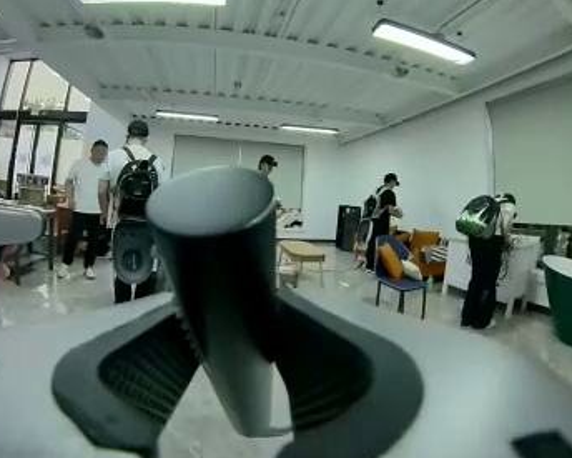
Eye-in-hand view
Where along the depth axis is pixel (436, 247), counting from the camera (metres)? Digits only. 3.50
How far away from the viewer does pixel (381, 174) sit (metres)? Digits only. 5.19
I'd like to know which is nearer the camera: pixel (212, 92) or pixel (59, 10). pixel (59, 10)
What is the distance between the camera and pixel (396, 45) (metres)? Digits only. 2.25
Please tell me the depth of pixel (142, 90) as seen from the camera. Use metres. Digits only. 3.36
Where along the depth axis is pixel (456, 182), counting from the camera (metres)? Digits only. 3.52
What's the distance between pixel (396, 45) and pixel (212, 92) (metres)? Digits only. 2.88
